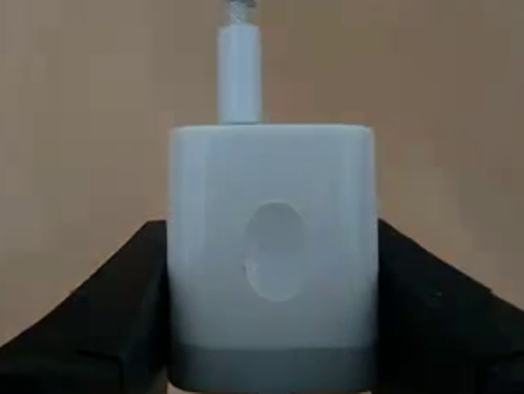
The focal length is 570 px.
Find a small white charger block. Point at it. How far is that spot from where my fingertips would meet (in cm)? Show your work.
Where the fingertips would meet: pixel (262, 245), depth: about 10.9 cm
Small white charger block: pixel (275, 204), depth: about 8.5 cm
Forward = object depth - fingertip depth = 8.5 - 10.9 = -2.4 cm
Right of the fingertips: about 0.0 cm
Down from the fingertips: about -1.0 cm
Straight-line distance = sqrt(forward^2 + right^2 + down^2) = sqrt((-2.4)^2 + 0.0^2 + (-1.0)^2) = 2.6 cm
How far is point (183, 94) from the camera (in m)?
0.205
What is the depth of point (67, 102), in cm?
21.7
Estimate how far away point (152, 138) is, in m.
0.201
